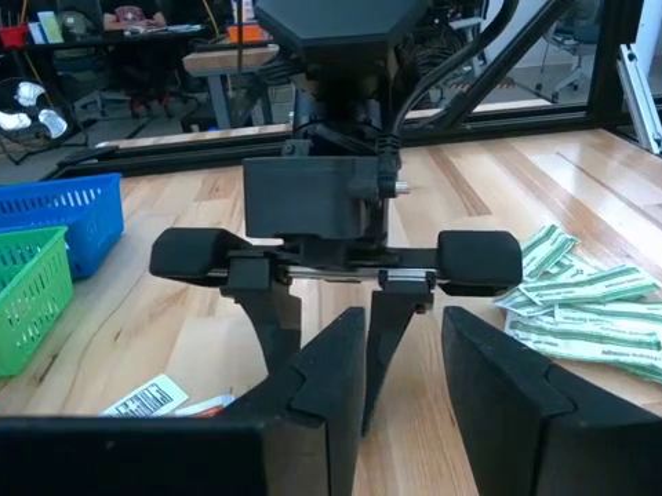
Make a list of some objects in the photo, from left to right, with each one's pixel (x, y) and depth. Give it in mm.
office chair: [86, 59], 3373 mm
white barcode packet: [160, 396], 257 mm
green white packet: [515, 301], 298 mm
green white packet: [570, 266], 331 mm
green white packet: [622, 281], 301 mm

